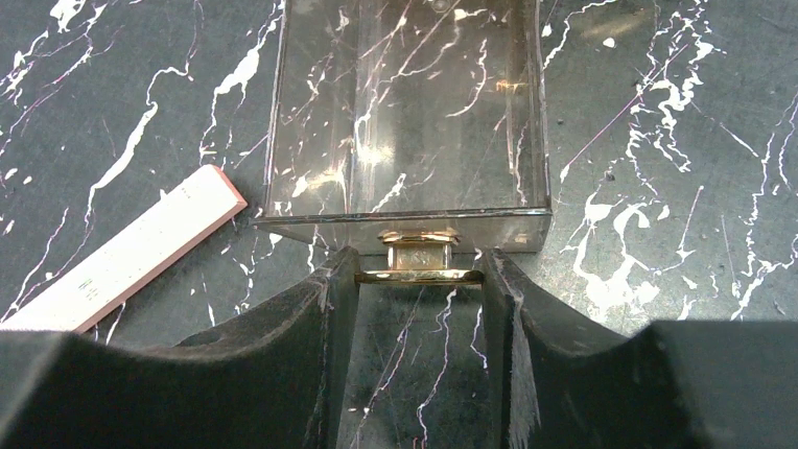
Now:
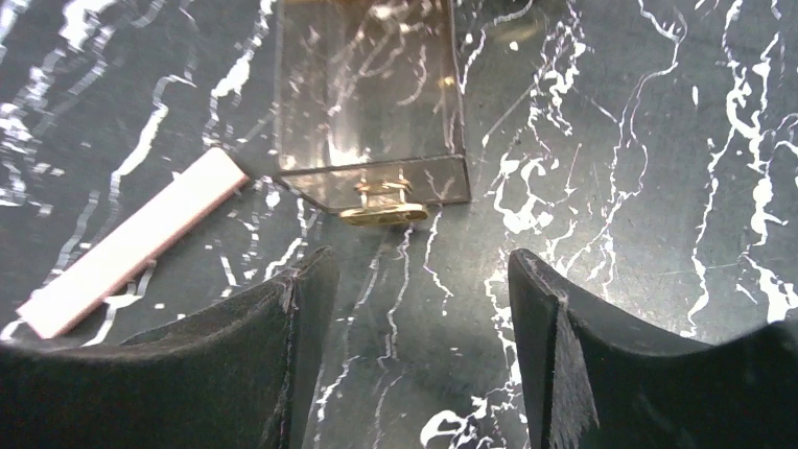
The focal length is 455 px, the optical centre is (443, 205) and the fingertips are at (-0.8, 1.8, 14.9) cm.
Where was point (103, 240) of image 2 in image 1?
[70, 271]
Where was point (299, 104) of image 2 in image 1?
[317, 110]
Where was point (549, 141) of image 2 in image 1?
[657, 179]
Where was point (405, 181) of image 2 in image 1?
[451, 232]
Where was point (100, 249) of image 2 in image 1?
[65, 281]
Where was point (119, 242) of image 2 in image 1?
[87, 275]
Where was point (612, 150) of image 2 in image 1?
[750, 199]
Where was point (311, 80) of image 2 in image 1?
[336, 80]
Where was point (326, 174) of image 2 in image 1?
[335, 226]
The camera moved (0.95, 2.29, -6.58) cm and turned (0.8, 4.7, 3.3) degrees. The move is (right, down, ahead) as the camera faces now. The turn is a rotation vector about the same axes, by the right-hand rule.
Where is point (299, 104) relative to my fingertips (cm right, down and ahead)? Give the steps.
Match in image 1: (317, 110)
Lens distortion: small
Without the rotation = (317, 110) rotated by (-0.8, -4.7, -3.3) degrees = (271, 123)
Disparity in x = 271 − 299 = -28 px
Pixels from centre = 271 − 443 = -172 px
Depth = (focal length × move right − pixels from centre × move ahead) ÷ disparity = (455 × 0.95 − (-172) × (-6.58)) ÷ (-28) = (432.25 − 1131.76) ÷ (-28) = -699.51 ÷ (-28) = 25.0 cm
Right of the camera = (x − centre x) × depth ÷ focal length = (299 − 443) × 25.0 ÷ 455 = -7.9 cm
Down from the camera = (y − centre y) × depth ÷ focal length = (104 − 205) × 25.0 ÷ 455 = -5.5 cm
From the fingertips = (right, down, depth) − fingertips = (-7.9, -5.5, 25.0) − (-0.8, 1.8, 14.9) = (-7.1, -7.3, 10.1) cm
Between the fingers? no
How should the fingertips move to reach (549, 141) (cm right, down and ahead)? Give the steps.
Match in image 1: (657, 179)
Lens distortion: small
Without the rotation = (657, 179) rotated by (-0.8, -4.7, -3.3) degrees = (611, 175)
Disparity in x = 611 − 549 = 62 px
Pixels from centre = 611 − 443 = 168 px
Depth = (focal length × move right − pixels from centre × move ahead) ÷ disparity = (455 × 0.95 − 168 × (-6.58)) ÷ 62 = (432.25 − (-1105.44)) ÷ 62 = 1537.69 ÷ 62 = 24.8 cm
Right of the camera = (x − centre x) × depth ÷ focal length = (549 − 443) × 24.8 ÷ 455 = 5.8 cm
Down from the camera = (y − centre y) × depth ÷ focal length = (141 − 205) × 24.8 ÷ 455 = -3.5 cm
From the fingertips = (right, down, depth) − fingertips = (5.8, -3.5, 24.8) − (-0.8, 1.8, 14.9) = (6.6, -5.3, 9.9) cm
Between the fingers? no
